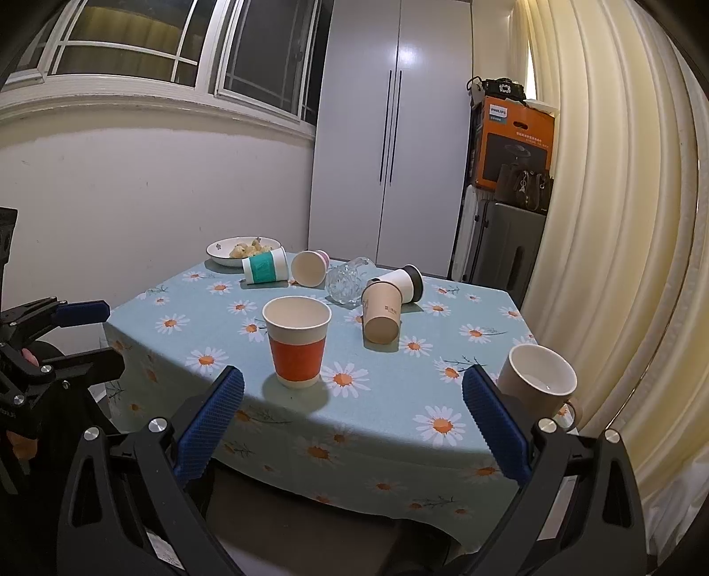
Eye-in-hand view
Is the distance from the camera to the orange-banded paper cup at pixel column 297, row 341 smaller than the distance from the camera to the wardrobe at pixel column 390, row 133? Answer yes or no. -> yes
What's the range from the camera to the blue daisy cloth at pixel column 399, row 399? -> 30.2 cm
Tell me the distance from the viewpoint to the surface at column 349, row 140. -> 159.6 cm
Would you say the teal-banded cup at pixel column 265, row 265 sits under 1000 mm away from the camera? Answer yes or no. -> yes
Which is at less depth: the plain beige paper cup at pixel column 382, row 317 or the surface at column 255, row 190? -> the plain beige paper cup at pixel column 382, row 317
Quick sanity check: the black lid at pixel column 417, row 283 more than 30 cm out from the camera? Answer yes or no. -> yes
